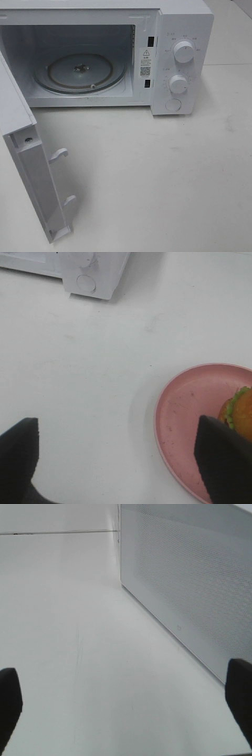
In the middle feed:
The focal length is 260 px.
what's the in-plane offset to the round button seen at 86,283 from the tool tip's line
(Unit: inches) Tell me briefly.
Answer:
Needs 1.9 inches left and 1.8 inches up to point at the round button seen at 86,283.
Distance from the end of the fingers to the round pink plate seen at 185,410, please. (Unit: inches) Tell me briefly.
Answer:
About 11.1 inches from the round pink plate seen at 185,410.
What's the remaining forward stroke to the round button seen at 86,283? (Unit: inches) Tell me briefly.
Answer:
15.7 inches or so.
